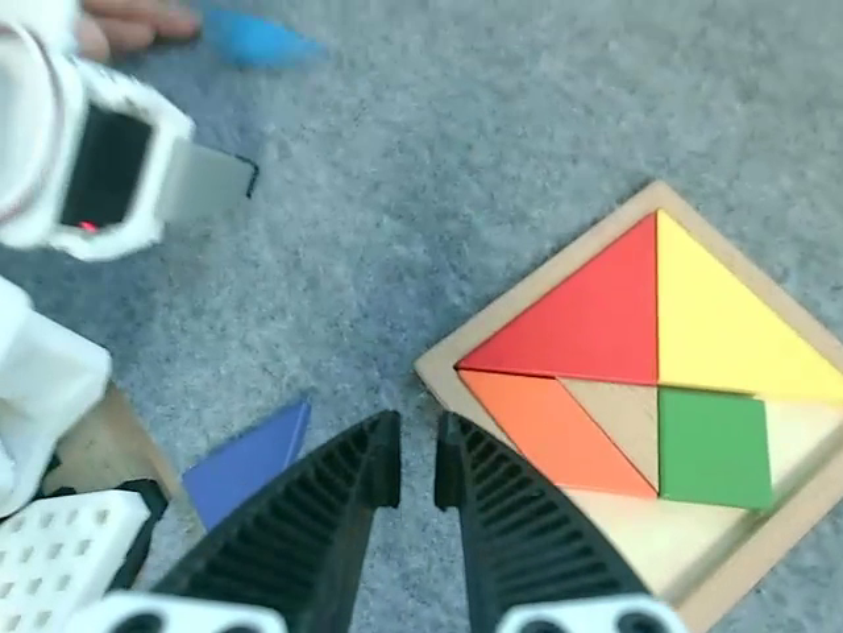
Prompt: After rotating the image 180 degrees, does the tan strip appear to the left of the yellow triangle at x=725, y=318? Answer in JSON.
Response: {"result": "no"}

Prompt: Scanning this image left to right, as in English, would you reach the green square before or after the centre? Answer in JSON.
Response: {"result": "after"}

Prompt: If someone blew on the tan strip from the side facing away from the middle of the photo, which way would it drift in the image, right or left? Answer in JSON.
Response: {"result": "right"}

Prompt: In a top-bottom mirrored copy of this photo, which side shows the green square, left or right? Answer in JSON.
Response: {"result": "right"}

